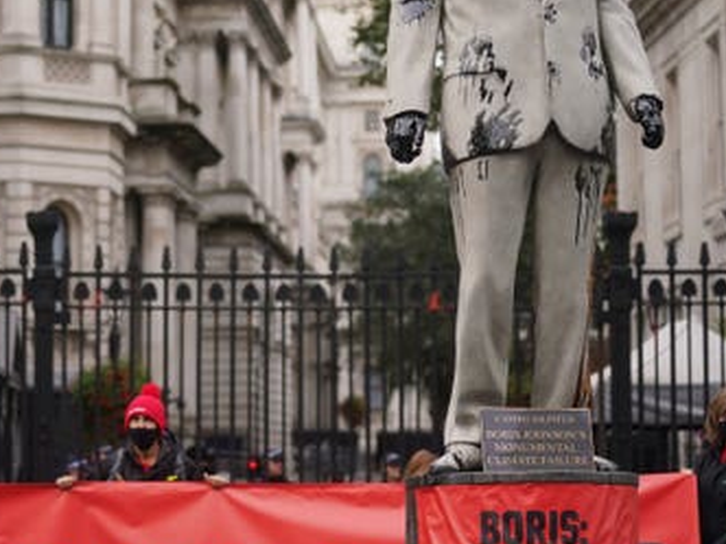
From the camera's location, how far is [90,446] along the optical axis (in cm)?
2772

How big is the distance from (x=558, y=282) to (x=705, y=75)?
35.4 metres

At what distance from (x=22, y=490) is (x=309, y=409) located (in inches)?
2537

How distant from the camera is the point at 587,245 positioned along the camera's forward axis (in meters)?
9.57

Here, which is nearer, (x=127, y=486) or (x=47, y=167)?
(x=127, y=486)

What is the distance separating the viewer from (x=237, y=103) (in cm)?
7512

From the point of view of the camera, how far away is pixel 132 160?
5925 centimetres

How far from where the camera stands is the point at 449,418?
9621mm

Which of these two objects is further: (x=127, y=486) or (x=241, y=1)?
(x=241, y=1)

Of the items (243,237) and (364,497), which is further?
(243,237)

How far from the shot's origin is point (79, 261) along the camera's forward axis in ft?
165

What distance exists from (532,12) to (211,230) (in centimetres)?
6349

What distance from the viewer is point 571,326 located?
954 centimetres

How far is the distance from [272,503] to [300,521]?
0.51ft

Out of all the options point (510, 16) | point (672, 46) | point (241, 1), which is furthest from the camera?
point (241, 1)

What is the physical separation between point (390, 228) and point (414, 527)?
200ft

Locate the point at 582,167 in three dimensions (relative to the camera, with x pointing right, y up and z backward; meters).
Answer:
(0.80, 0.38, -9.51)

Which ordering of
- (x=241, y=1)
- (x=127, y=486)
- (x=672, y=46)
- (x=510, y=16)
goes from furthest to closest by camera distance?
(x=241, y=1), (x=672, y=46), (x=127, y=486), (x=510, y=16)

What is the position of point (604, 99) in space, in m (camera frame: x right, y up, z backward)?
(0.88, 0.63, -9.55)

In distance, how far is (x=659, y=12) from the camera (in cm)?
4789

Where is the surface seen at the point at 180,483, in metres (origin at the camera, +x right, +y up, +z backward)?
(-0.86, -1.00, -12.35)

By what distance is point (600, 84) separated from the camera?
9563 millimetres

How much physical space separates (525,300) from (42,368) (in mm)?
4958
